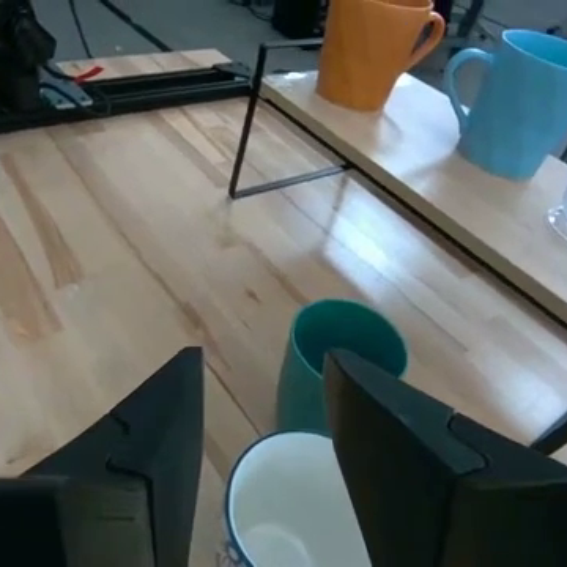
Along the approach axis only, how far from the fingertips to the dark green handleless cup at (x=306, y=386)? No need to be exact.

~19 centimetres

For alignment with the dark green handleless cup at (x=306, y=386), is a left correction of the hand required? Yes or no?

No

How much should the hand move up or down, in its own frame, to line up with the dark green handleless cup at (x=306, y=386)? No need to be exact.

12 centimetres down

